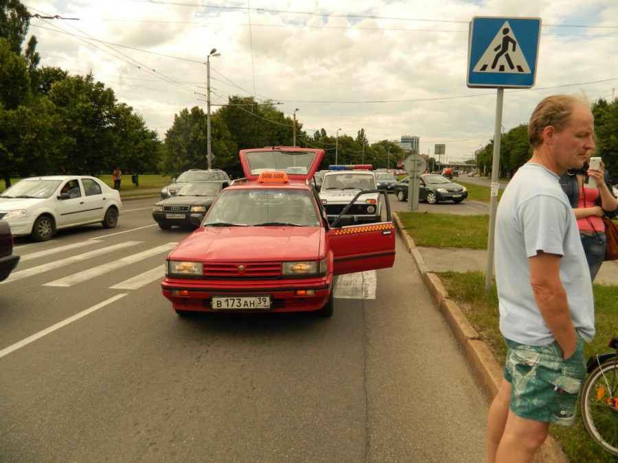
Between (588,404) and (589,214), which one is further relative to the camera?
(589,214)

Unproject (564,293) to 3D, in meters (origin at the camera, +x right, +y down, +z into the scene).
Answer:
(0.97, 0.24, 1.79)

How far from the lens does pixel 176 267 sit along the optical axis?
4781mm

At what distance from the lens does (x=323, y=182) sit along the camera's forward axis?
15.3 meters

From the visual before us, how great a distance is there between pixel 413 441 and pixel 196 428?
54.6 inches

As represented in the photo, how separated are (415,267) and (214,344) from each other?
499 cm

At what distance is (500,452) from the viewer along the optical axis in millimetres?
2010

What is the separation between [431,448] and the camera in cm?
287

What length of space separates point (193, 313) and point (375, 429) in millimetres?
3031

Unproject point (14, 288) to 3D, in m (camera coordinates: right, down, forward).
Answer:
(-4.28, 0.83, 6.86)

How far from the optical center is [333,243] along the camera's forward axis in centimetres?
575

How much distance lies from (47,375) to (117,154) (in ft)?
105

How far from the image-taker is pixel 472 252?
9695 mm

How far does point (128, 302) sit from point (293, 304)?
256 cm

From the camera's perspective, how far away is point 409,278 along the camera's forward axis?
782cm

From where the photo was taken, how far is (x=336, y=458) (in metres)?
2.75

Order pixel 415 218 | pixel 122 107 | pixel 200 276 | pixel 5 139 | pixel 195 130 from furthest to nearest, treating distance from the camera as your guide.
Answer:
1. pixel 195 130
2. pixel 122 107
3. pixel 5 139
4. pixel 415 218
5. pixel 200 276

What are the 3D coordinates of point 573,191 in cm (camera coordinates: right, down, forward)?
(218, -33, 390)

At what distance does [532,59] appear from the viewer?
17.5 feet

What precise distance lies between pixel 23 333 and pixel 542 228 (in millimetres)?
5125

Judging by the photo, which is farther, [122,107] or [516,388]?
[122,107]

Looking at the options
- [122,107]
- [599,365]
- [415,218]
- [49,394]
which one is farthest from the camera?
[122,107]

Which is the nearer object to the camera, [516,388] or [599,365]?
[516,388]
